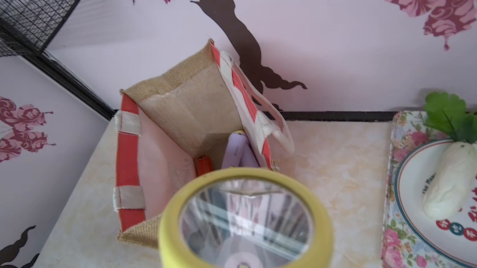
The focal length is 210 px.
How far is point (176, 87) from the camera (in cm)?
36.3
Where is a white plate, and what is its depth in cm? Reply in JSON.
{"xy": [427, 238], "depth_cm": 33.1}
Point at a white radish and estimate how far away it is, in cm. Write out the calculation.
Location: (451, 177)
Endpoints: (436, 219), (469, 143)
Size in pixels = sqrt((469 - 436)^2 + (219 - 143)^2) = 83 px
Physical size ≈ 12.4 cm
Distance from the camera = focal length * physical size / size in pixels = 210 * 12.4 / 83 = 31.4 cm
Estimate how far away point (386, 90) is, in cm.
44.2
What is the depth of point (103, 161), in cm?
66.1
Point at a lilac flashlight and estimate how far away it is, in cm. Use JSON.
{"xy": [236, 147], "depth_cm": 44.6}
